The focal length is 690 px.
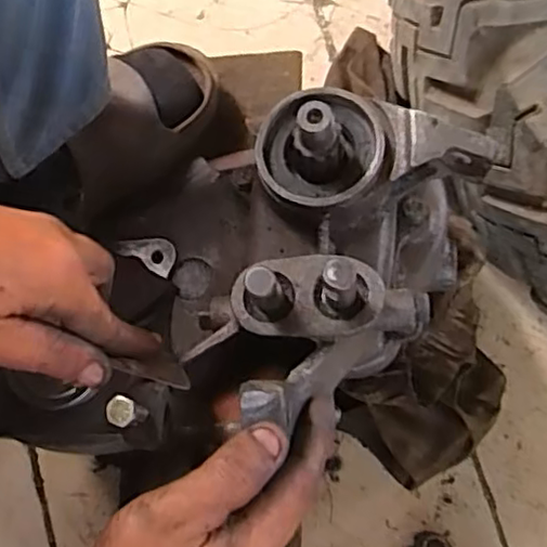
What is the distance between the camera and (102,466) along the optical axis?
63.7 cm

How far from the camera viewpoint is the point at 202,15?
75.2 centimetres

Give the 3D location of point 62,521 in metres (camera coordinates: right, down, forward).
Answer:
(-0.197, 0.231, 0.628)

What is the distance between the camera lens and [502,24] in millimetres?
560

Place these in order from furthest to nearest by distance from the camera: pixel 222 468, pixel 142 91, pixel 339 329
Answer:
pixel 142 91 > pixel 339 329 > pixel 222 468

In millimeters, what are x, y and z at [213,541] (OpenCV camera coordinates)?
(-25, 112, 288)

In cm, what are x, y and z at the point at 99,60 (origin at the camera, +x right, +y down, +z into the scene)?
(-14.1, -17.1, 55.1)

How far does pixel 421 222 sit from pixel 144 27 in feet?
1.423

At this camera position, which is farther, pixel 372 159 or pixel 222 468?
pixel 372 159

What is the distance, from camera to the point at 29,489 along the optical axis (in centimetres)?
63.2

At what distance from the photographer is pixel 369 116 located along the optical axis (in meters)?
0.405

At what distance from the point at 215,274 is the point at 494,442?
354 millimetres

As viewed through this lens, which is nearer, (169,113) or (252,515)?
(252,515)

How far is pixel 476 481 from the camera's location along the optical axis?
2.206 feet

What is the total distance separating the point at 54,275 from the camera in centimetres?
28.6

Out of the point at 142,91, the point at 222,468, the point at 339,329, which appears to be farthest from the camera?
the point at 142,91

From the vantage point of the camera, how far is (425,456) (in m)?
0.614

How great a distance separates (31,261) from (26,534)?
442 mm

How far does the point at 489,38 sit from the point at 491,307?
0.880 ft

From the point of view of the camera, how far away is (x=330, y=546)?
644 mm

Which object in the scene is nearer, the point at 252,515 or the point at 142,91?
the point at 252,515

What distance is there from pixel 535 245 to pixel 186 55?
345 mm

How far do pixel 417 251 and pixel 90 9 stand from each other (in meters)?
0.299
